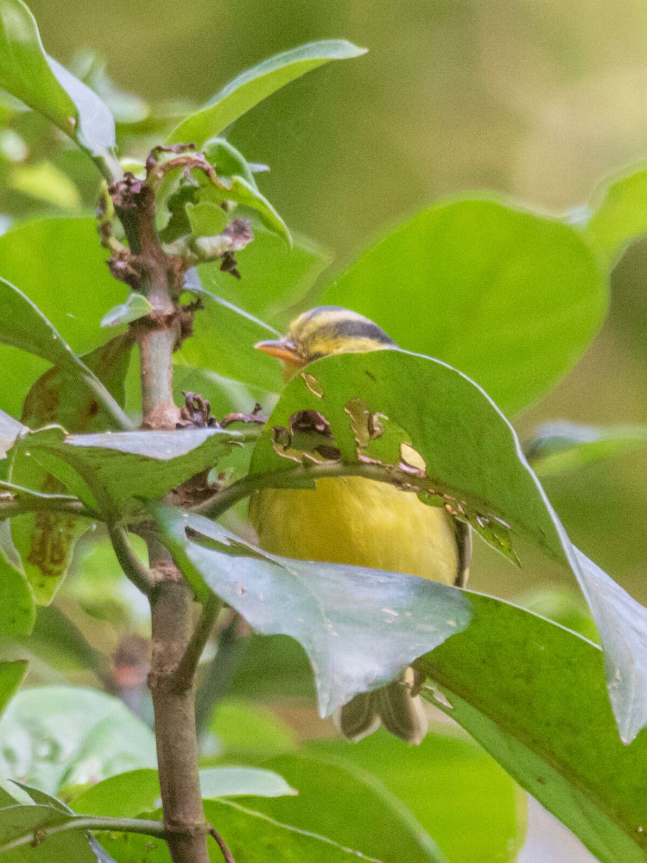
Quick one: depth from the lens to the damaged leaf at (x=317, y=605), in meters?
0.269

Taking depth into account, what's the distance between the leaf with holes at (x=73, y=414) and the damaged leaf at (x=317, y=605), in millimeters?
110

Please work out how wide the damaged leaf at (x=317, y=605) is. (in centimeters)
2.6

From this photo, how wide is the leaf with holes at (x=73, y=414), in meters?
0.023

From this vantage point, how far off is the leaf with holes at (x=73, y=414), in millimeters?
356

